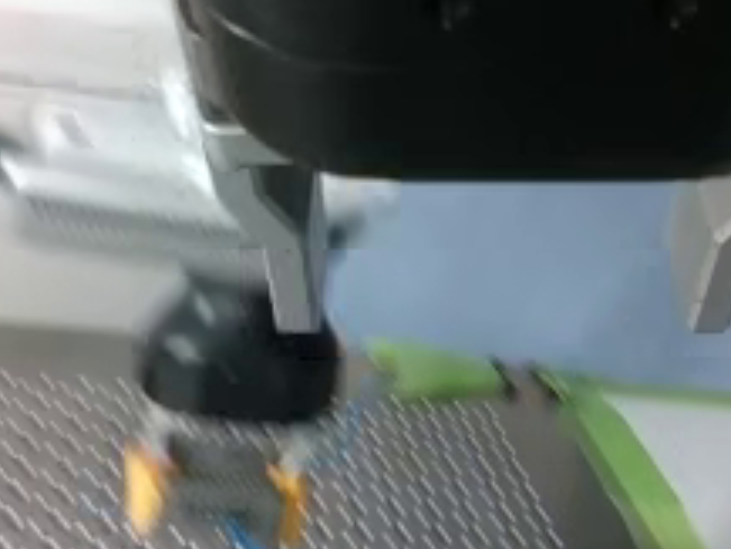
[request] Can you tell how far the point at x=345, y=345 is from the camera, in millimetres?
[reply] Looks like 682 mm.
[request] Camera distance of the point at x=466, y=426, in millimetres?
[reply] 612 mm, roughly.
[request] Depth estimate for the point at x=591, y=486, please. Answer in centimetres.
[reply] Looks like 57.2 cm.
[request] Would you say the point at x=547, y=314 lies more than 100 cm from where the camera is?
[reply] No
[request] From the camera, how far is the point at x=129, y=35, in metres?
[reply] I'd say 1.103 m.
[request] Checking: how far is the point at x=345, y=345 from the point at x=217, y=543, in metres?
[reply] The distance is about 0.226 m.
